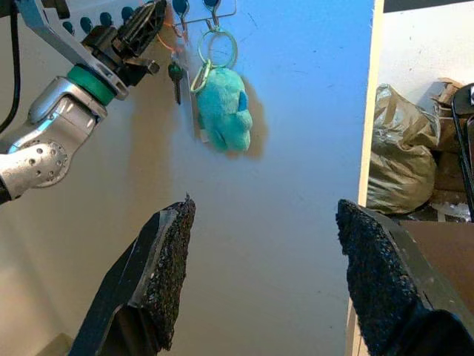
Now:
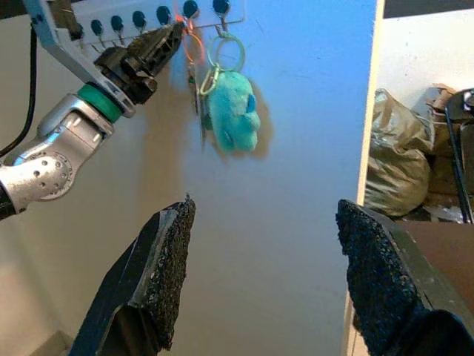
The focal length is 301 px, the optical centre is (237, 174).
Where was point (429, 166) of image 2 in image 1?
[435, 162]
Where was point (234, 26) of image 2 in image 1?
[225, 19]
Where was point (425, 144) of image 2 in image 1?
[431, 140]
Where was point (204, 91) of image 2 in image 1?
[194, 89]
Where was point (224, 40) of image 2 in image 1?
[216, 35]
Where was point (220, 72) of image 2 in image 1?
[211, 68]
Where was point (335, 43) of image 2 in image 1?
[331, 35]
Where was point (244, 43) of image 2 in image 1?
[236, 38]
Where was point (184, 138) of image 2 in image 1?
[177, 138]
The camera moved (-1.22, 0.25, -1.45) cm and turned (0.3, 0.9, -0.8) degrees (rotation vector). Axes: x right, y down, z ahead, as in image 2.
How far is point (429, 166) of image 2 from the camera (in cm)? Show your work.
In image 1: (435, 162)
Lens distortion: small
Corrected for the turn = (435, 162) rotated by (-0.3, -0.9, 0.8) degrees = (428, 166)
Parallax in x = 428 - 429 = -1 px, too small to triangulate
Depth by eye: about 102.8 cm
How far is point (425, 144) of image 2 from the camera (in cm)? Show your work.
In image 1: (431, 140)
Lens distortion: small
Corrected for the turn = (431, 140) rotated by (-0.3, -0.9, 0.8) degrees = (425, 145)
Parallax in y = 145 - 144 = 1 px, too small to triangulate
Depth by eye: about 99.0 cm
